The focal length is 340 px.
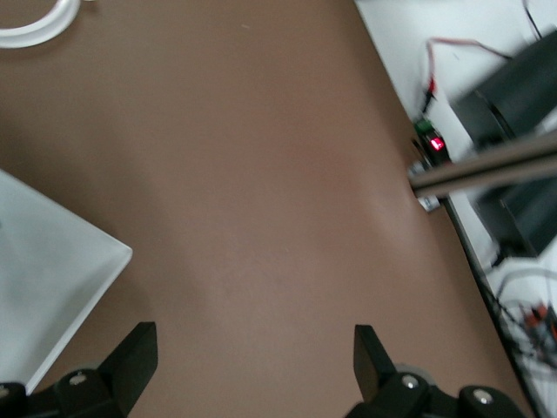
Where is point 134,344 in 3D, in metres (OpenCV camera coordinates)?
(-0.056, 0.051, 0.128)

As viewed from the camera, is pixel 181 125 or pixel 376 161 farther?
pixel 376 161

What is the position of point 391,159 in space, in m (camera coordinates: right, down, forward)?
(0.176, -0.080, 0.534)

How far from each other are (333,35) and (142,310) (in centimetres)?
48.7

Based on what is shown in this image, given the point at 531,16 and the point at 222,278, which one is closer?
the point at 222,278

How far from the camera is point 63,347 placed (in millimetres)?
372

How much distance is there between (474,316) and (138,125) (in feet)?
1.913

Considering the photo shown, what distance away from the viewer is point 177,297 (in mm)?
416

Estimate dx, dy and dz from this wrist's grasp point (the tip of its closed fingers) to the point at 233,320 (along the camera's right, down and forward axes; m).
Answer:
(-0.050, 0.083, 0.269)

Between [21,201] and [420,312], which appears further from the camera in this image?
[420,312]

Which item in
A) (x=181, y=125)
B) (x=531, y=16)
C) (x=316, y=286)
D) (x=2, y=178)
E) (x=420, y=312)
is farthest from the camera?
(x=531, y=16)

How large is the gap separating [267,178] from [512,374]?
1.701 ft

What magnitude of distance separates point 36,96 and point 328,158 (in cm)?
38.0

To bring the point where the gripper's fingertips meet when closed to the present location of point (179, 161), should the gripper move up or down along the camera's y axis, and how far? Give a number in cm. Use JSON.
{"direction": "up", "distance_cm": 12.3}

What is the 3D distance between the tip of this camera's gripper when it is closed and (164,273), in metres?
0.284

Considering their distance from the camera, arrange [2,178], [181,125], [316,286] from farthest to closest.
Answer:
[316,286] → [181,125] → [2,178]

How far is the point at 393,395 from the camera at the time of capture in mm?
98

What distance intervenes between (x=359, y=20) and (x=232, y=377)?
22.44 inches

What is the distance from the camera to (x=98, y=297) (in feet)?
1.232

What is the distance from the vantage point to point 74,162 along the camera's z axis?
399 millimetres

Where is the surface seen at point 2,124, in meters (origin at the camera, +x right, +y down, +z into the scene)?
(-0.318, -0.099, 0.382)

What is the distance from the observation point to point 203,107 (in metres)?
0.454

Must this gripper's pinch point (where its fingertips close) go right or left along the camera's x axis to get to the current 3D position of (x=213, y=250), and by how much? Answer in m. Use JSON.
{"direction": "left", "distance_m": 0.076}

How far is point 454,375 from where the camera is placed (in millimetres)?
520

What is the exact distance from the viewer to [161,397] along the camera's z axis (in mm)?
398

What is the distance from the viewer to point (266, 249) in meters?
0.457

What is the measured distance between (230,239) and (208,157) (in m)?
0.114
